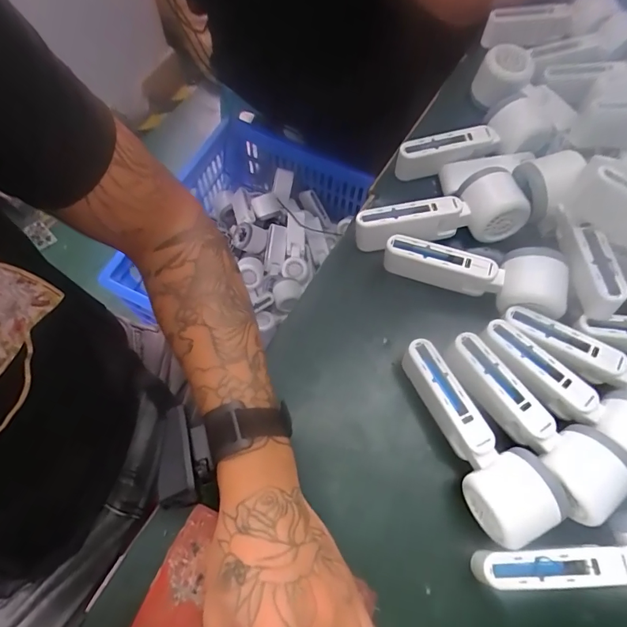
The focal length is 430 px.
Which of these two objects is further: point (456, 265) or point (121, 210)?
point (456, 265)

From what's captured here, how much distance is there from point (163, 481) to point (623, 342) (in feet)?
1.555

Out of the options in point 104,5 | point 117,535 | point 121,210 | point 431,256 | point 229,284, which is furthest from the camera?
point 104,5

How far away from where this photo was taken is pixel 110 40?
120.6cm

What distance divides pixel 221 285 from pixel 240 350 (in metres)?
0.059

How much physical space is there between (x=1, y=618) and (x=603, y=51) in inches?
34.54

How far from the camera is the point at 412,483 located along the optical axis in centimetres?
34.9

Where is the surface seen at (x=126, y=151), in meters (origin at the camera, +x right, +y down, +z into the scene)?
(-0.134, -0.116, 0.309)

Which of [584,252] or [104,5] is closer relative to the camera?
[584,252]

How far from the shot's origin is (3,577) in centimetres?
40.6

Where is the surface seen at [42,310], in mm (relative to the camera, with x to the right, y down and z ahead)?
(-193, -2, 307)

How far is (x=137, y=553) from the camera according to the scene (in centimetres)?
33.4

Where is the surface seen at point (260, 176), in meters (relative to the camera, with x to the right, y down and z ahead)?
(-0.120, -0.309, 0.965)

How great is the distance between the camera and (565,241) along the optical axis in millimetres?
394

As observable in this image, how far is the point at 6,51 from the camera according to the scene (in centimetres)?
22.4

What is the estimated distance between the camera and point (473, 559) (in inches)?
13.18

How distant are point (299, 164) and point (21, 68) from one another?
63.7cm

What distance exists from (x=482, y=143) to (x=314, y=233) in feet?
1.572

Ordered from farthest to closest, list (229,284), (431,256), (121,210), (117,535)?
(117,535)
(431,256)
(229,284)
(121,210)

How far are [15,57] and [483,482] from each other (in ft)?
1.318

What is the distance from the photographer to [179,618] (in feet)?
0.934

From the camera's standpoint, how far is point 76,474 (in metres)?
0.415

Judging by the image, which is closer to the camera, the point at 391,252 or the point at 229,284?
the point at 229,284
